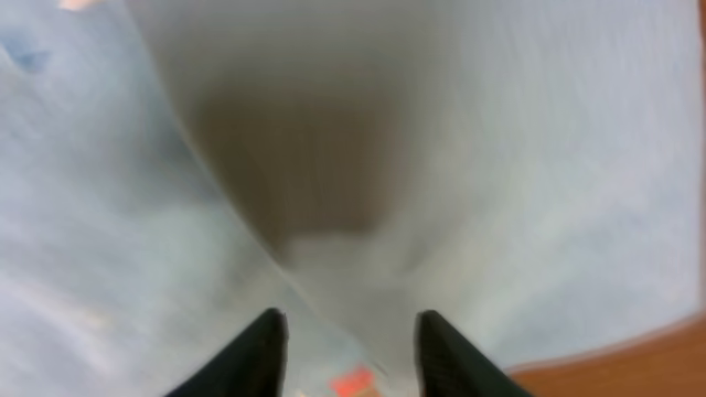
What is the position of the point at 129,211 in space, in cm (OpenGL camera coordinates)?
(-8.3, -0.5, -13.3)

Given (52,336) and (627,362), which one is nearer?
(52,336)

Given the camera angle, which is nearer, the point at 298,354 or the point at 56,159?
the point at 56,159

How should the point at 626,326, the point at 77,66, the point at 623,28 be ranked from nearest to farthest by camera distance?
the point at 77,66 < the point at 623,28 < the point at 626,326

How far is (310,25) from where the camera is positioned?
0.118 meters

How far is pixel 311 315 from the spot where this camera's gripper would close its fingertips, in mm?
67

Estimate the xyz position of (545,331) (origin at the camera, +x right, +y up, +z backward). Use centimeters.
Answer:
(10.0, -6.9, -18.1)

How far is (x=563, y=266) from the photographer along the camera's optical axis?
6.60 inches

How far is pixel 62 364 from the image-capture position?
149 mm

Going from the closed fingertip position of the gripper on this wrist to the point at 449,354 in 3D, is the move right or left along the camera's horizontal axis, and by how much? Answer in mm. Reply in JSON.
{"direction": "right", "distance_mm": 19}

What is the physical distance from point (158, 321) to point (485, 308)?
0.483 feet

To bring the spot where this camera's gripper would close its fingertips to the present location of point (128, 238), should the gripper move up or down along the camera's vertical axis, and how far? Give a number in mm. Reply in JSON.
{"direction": "up", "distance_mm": 19}

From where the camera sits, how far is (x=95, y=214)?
132 mm

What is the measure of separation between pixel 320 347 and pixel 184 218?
84 mm

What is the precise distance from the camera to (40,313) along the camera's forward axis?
0.462 ft

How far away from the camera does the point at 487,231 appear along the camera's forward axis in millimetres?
155

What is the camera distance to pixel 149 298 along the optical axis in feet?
0.480

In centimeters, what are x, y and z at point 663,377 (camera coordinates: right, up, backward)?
(18.8, -10.8, -21.3)

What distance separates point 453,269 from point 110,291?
14.4 cm

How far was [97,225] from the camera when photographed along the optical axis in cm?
13.4

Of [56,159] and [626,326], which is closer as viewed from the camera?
[56,159]

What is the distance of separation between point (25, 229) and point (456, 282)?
0.566 ft

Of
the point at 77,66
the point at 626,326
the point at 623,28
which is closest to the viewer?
the point at 77,66

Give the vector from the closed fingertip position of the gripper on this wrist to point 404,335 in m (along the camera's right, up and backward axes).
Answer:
(0.026, -0.031, -0.074)

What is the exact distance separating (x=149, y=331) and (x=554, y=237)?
183 millimetres

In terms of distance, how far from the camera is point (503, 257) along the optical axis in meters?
0.161

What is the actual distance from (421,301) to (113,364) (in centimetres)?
13.8
